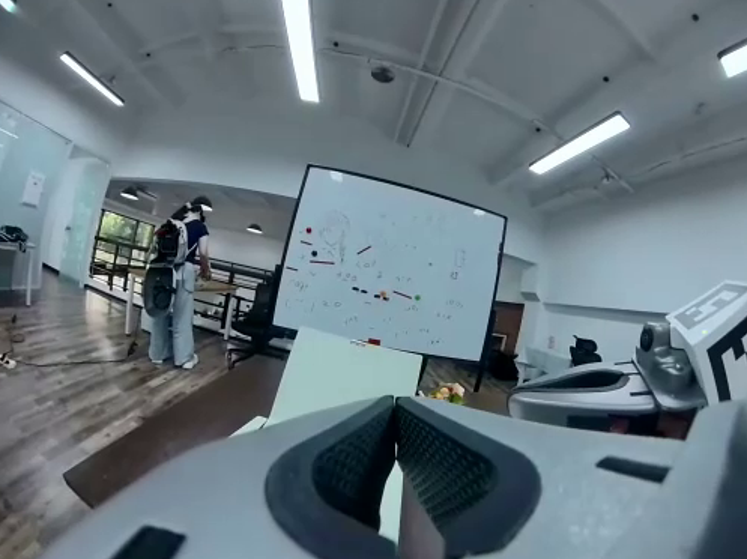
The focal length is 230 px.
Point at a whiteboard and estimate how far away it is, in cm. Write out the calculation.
Location: (387, 283)
Edges: (286, 243), (497, 286)
Size in pixels = √((497 − 286)² + (286 − 243)²) = 215 px
True size ≈ 116.8 cm
Depth = focal length × true size / size in pixels = 230 × 116.8 / 215 = 124.9 cm
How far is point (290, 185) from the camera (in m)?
2.903
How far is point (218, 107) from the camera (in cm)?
257.3
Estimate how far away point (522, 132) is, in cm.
236.0
